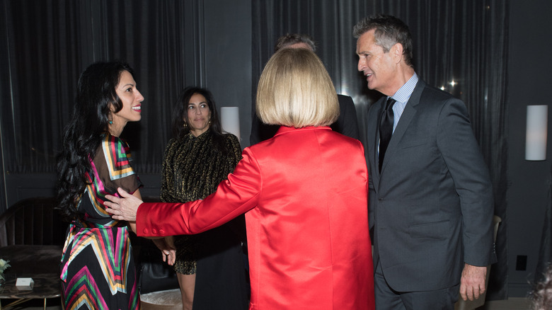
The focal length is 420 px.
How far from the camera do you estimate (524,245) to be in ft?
14.4

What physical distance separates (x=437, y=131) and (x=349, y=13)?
2.84 m

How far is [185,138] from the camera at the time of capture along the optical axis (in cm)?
337

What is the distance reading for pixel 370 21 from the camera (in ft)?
7.44

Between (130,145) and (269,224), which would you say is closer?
(269,224)

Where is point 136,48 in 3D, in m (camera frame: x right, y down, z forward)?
(-1.59, -1.22, 4.85)

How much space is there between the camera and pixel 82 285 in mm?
1998

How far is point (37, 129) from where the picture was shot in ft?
16.6

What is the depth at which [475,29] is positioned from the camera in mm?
4250

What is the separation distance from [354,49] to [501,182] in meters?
2.04

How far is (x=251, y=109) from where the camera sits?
472 centimetres

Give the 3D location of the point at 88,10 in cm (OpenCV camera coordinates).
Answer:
(-217, -167, 489)

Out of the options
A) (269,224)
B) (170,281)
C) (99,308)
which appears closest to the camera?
(269,224)

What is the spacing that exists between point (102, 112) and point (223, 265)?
144cm

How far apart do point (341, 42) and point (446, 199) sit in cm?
283

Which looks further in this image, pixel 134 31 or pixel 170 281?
pixel 134 31

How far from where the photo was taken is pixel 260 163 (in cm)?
157

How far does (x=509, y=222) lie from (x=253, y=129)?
9.84 ft

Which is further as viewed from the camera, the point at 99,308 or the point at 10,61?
the point at 10,61

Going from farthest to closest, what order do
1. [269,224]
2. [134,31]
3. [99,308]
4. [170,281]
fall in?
[134,31]
[170,281]
[99,308]
[269,224]

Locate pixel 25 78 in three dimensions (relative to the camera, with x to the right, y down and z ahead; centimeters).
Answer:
(-299, -91, 505)

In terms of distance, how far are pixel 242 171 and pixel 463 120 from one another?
3.52 ft

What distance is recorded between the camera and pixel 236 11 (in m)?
4.66
